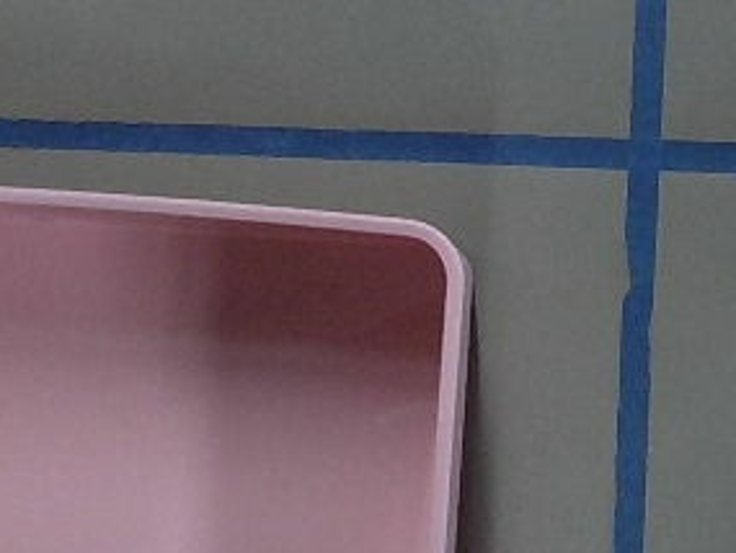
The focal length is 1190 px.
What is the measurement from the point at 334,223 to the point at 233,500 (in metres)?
0.151

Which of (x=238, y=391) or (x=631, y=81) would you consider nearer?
(x=631, y=81)

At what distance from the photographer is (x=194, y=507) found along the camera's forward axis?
41.8 cm

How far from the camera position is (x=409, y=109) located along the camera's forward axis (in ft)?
1.303

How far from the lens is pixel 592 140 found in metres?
0.386

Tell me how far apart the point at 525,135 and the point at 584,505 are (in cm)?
12.3

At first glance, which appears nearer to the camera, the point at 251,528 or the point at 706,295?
the point at 706,295

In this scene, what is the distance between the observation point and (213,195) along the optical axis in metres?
0.411

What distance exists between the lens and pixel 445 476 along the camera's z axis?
29.8cm

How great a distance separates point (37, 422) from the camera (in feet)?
1.398

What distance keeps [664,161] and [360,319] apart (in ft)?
0.373

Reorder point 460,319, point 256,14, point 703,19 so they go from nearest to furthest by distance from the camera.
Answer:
1. point 460,319
2. point 703,19
3. point 256,14

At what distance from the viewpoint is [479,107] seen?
1.288ft

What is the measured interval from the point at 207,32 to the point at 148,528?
168 mm

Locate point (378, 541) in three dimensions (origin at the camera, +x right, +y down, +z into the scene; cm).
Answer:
(0.4, 8.7, 40.7)

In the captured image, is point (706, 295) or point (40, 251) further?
point (40, 251)

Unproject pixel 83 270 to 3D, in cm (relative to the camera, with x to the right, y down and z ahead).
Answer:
(-9.5, -0.3, 42.0)

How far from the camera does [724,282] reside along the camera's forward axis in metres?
0.381

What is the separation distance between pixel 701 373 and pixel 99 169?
0.214 meters

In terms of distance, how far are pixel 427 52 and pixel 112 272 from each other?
13.0 centimetres

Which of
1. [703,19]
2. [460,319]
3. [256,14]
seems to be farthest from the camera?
[256,14]

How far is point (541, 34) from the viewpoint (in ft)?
1.270

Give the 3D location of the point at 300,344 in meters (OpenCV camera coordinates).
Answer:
(-0.022, 0.023, 0.407)
